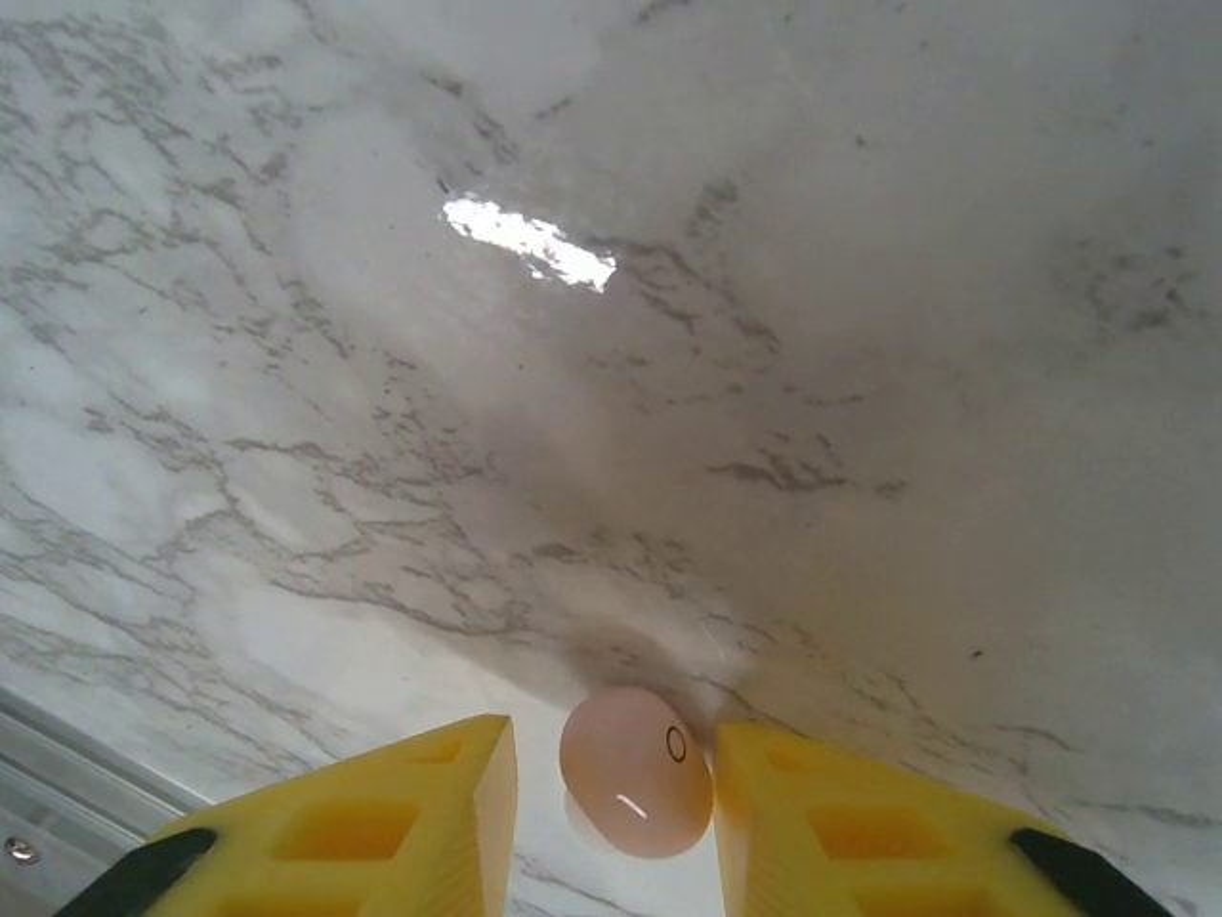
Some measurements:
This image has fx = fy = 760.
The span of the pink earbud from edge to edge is 15 millimeters.
